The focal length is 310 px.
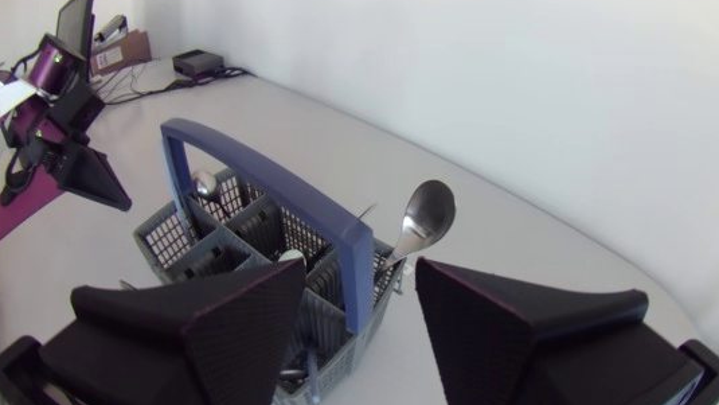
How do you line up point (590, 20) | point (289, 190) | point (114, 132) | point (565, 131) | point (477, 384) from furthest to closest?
point (114, 132), point (565, 131), point (590, 20), point (289, 190), point (477, 384)

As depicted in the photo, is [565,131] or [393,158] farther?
[393,158]

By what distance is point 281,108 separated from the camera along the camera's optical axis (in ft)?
2.292

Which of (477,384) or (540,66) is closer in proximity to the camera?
(477,384)

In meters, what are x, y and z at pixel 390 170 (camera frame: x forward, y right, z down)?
(0.539, 0.055, -0.057)

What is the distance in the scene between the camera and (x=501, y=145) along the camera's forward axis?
19.75 inches

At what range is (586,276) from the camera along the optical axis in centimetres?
37.2

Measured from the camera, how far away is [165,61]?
1.056m

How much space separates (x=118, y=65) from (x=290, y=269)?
232.7 centimetres

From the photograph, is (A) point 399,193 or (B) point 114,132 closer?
(A) point 399,193

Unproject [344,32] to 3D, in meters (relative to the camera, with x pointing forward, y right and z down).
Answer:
(0.594, -0.034, -0.368)

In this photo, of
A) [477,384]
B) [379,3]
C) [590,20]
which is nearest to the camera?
[477,384]

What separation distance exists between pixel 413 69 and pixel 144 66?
1.227 meters

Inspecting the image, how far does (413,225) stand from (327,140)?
0.404 metres

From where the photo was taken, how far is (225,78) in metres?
0.857

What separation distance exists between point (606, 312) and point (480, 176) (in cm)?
55.3

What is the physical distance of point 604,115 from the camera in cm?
34.9

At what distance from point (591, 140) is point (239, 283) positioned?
1.714 feet

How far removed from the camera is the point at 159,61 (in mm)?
1069

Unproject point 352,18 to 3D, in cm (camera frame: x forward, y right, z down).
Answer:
(55.9, -1.5, -38.6)

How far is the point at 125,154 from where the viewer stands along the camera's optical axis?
52.6cm

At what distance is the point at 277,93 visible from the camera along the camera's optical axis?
76.8cm

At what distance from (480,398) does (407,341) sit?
0.865 feet
